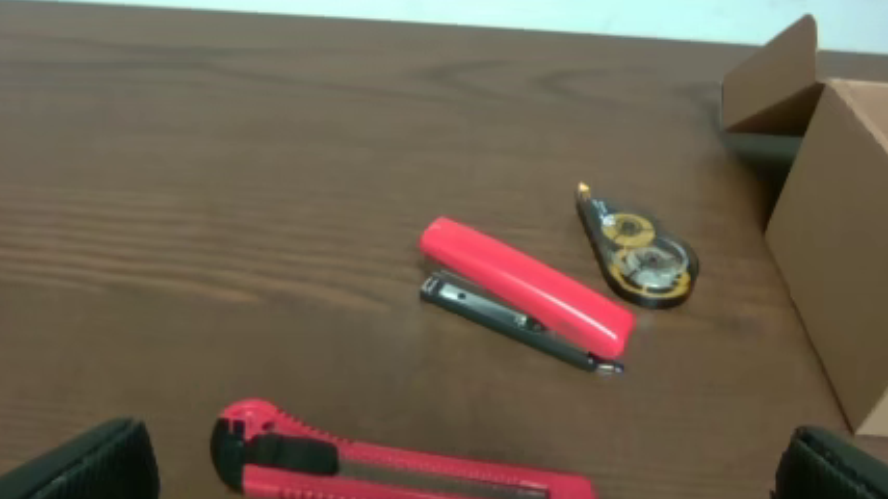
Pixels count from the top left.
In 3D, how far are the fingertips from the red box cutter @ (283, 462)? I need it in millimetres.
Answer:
~173 millimetres
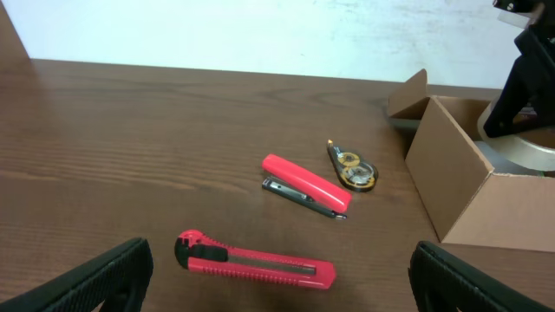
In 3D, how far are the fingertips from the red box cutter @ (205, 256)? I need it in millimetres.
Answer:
~173 millimetres
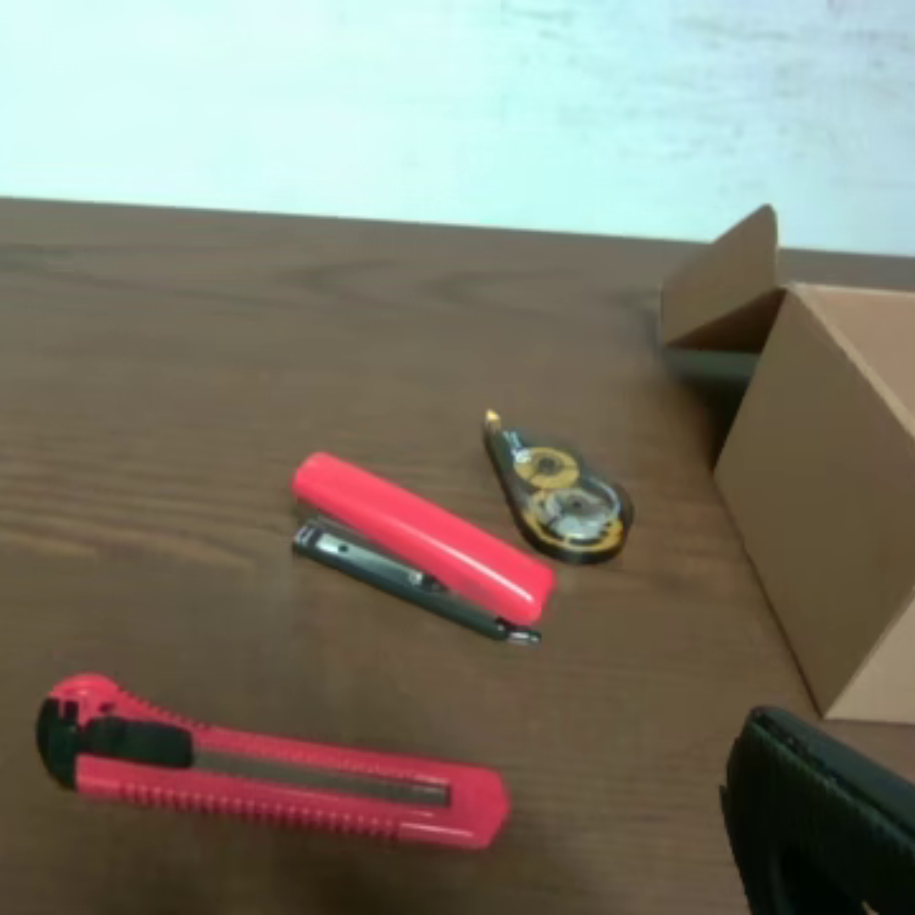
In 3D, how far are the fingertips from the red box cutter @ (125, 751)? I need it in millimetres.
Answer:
~173 millimetres
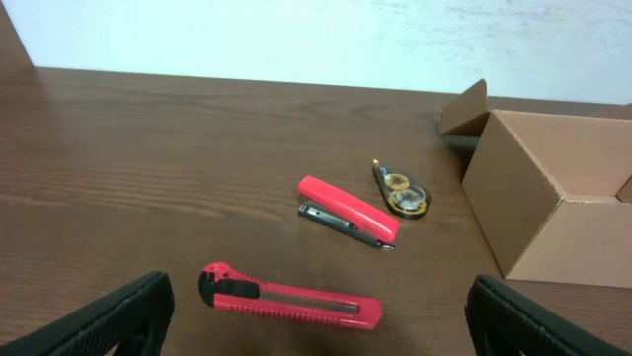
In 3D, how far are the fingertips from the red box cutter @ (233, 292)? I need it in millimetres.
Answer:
~173 millimetres
